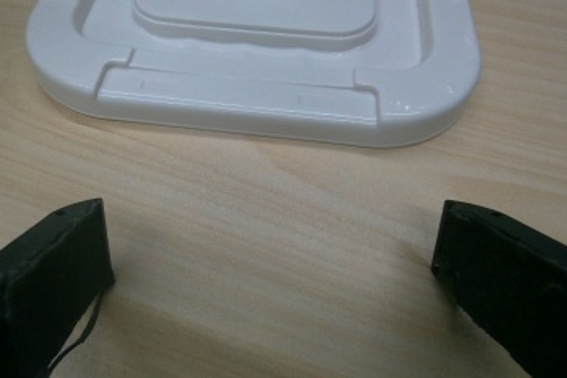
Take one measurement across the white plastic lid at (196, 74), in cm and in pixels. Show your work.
True size ≈ 15.0 cm
Endpoints: (40, 74), (479, 74)
Apparent size = 479 − 40 = 439 px
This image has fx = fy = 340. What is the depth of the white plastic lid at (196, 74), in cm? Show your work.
Distance from the camera = focal length × true size / apparent size = 340 × 15.0 / 439 = 11.6 cm
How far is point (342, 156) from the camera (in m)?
0.115
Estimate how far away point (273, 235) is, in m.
0.103
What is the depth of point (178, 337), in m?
0.090
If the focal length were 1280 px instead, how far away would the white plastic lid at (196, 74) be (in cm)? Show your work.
Distance from the camera = focal length × true size / apparent size = 1280 × 15.0 / 439 = 43.7 cm
